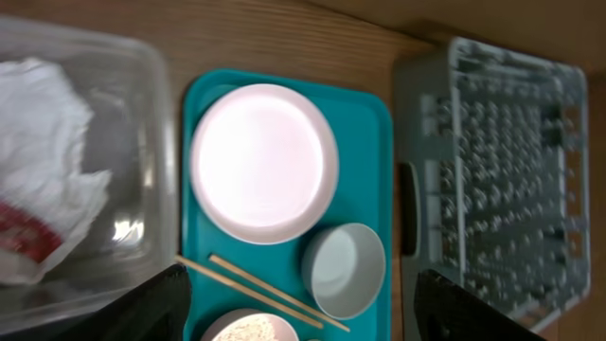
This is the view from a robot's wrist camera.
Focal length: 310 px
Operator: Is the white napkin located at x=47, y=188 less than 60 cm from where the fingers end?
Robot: yes
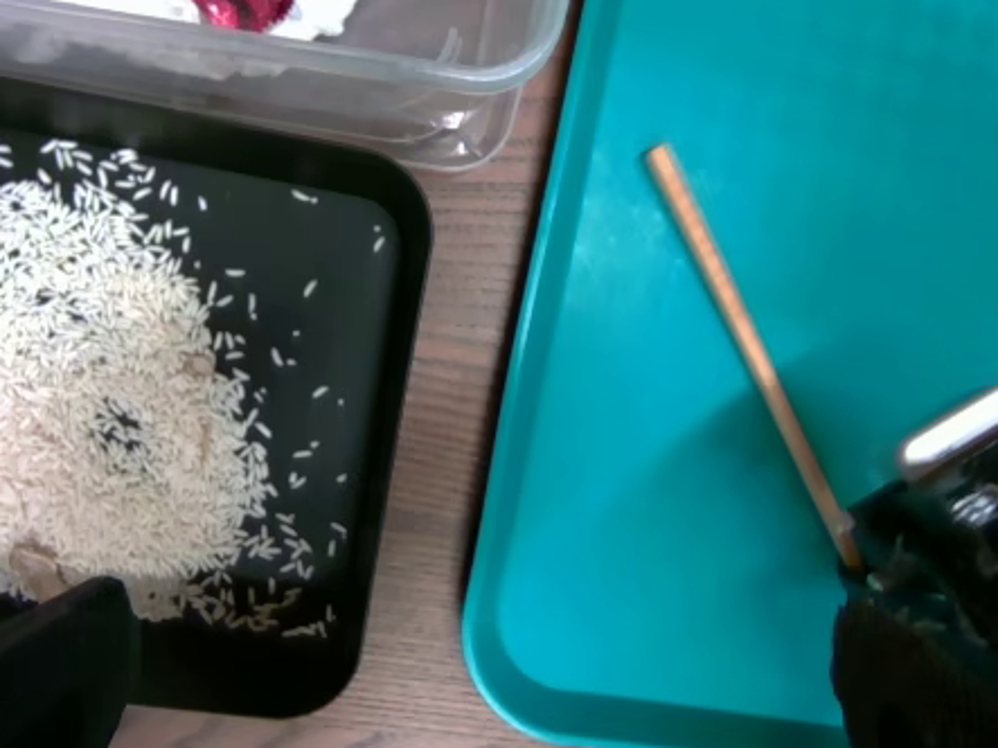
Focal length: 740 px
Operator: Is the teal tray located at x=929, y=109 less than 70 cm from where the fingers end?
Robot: yes
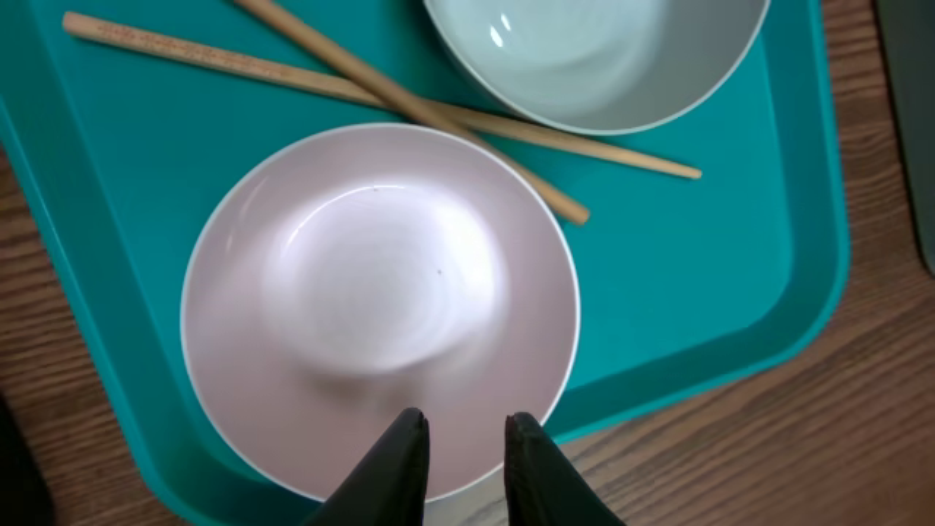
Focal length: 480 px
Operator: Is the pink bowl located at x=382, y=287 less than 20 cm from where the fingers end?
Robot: yes
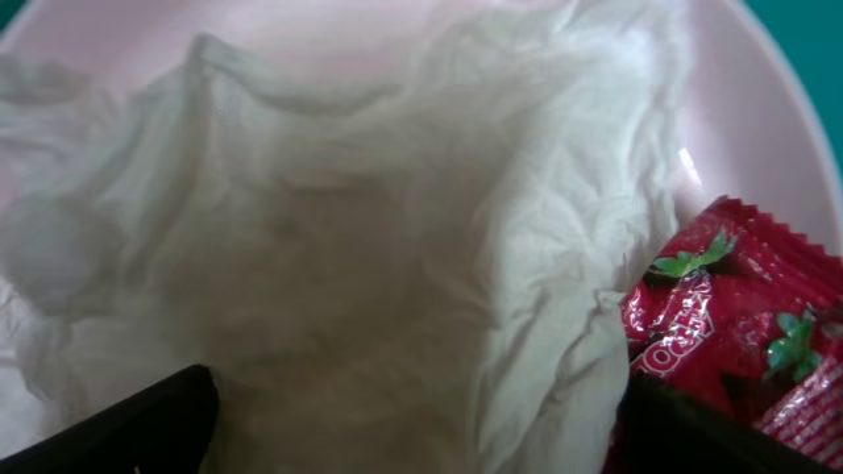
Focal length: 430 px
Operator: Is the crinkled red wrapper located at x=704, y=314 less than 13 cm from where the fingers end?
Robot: yes
